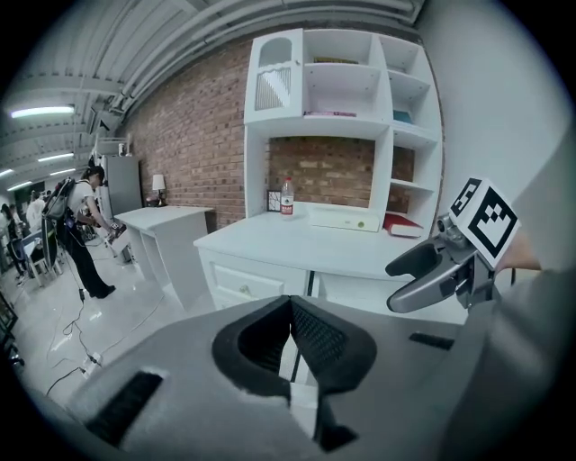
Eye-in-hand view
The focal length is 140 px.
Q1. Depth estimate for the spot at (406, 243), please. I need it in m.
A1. 0.464 meters.

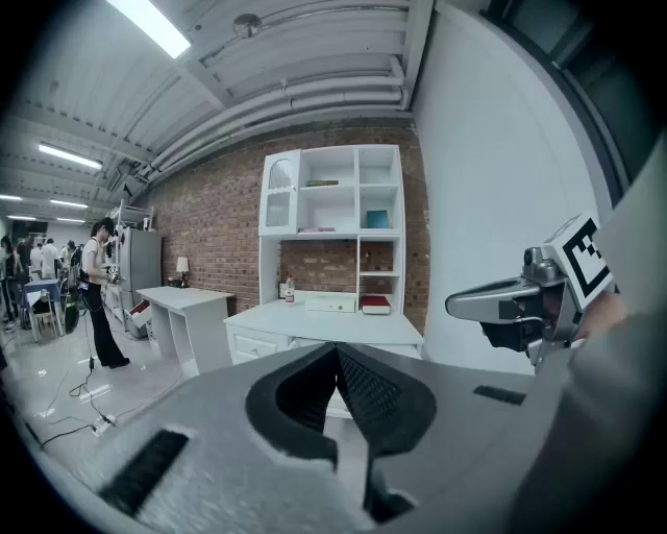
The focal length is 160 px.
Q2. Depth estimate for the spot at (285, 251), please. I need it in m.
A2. 1.382 meters.

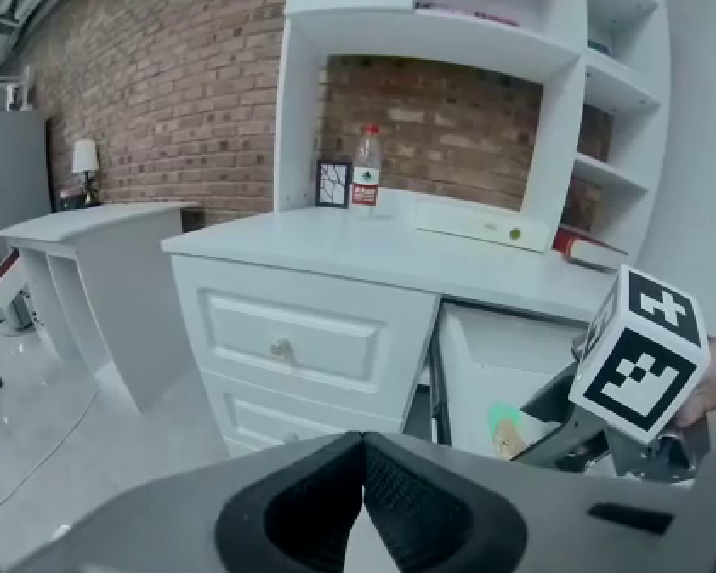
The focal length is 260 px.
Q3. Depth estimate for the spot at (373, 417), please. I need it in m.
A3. 0.376 meters.

